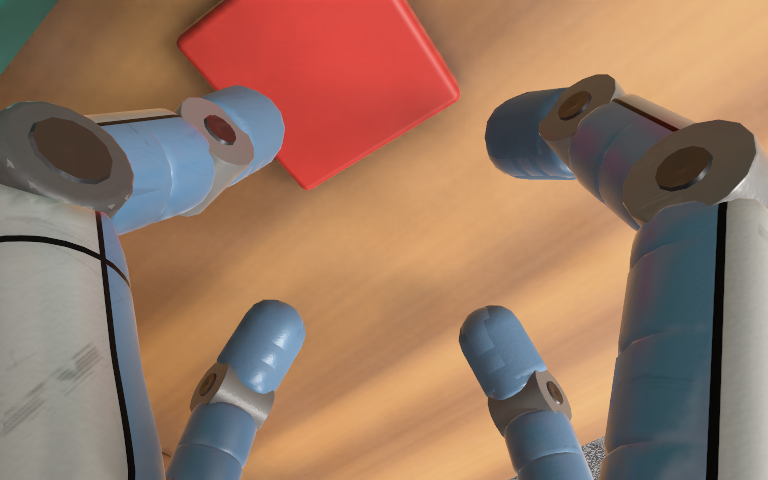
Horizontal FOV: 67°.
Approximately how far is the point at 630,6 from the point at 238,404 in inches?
4.65

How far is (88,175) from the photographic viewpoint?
2.45 inches

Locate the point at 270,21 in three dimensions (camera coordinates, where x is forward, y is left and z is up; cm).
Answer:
(11.6, 2.3, 4.3)

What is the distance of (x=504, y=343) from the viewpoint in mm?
132

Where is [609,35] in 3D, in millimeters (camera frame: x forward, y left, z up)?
(124, -48, 43)

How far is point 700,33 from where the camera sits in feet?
0.403

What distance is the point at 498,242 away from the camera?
157 mm

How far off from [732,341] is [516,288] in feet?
0.386

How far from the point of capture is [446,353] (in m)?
0.184

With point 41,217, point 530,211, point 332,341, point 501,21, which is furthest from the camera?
point 332,341

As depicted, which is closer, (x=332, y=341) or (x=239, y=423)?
(x=239, y=423)

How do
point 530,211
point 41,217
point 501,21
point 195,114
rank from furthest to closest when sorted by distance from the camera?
point 530,211, point 501,21, point 195,114, point 41,217

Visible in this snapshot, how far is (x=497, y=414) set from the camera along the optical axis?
0.428 ft

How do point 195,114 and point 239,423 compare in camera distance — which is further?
point 239,423

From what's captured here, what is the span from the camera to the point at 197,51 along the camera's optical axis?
120mm

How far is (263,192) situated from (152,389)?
0.093 meters

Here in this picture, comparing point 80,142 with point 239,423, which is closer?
point 80,142

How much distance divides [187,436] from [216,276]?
2.21 inches

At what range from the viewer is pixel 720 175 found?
60 mm

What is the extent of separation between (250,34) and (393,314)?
91 millimetres

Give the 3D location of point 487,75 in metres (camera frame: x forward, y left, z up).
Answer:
(0.129, -0.023, 0.037)

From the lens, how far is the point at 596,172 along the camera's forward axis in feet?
0.262
